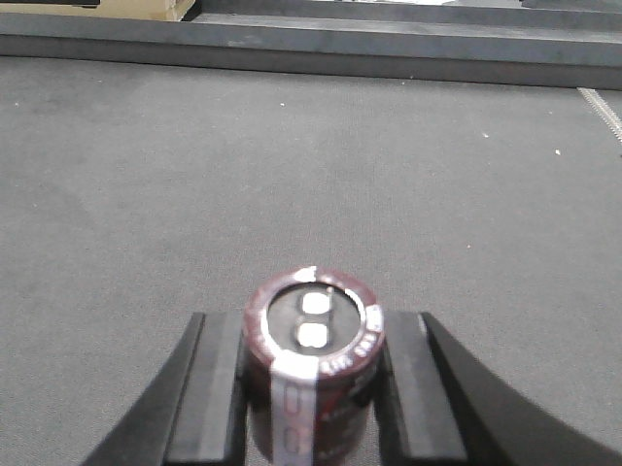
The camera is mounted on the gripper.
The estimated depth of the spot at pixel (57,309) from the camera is 442 millimetres.
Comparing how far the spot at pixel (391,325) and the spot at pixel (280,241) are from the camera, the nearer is the spot at pixel (391,325).
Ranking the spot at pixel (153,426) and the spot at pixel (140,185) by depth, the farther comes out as the spot at pixel (140,185).
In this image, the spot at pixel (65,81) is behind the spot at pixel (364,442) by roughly 445 millimetres.
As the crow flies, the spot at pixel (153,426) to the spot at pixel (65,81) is 841 millimetres.
